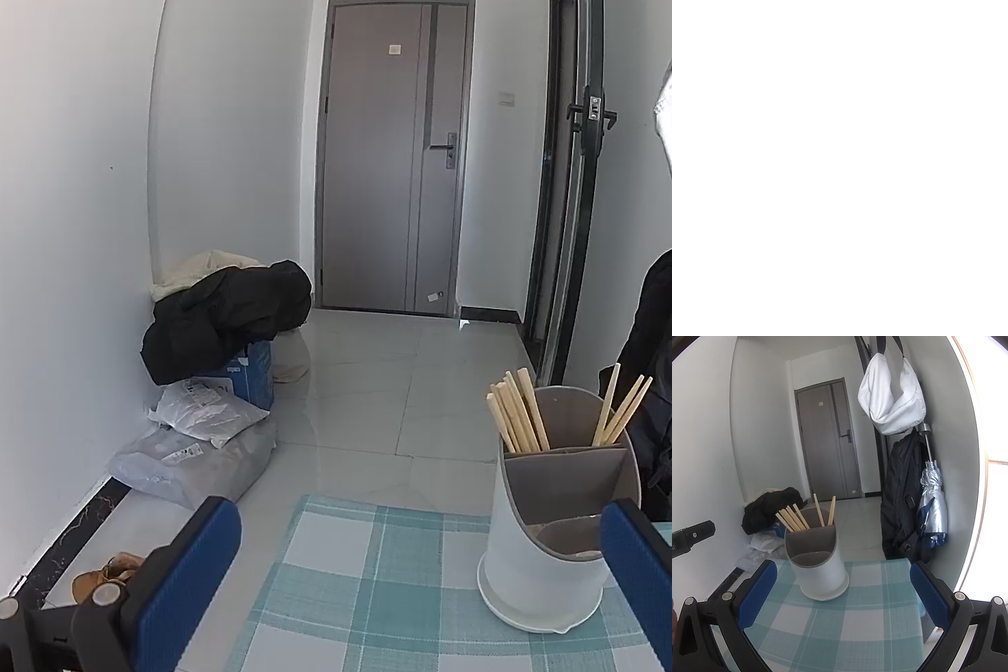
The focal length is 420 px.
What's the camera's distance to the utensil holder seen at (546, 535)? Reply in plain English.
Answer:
About 0.23 metres from the camera.
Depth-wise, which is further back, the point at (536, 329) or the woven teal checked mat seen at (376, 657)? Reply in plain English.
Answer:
I'd go with the point at (536, 329).
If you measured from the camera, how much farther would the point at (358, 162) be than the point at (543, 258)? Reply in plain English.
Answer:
Approximately 0.37 metres.
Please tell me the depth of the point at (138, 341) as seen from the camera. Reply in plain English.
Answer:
The point at (138, 341) sits about 1.12 metres away.
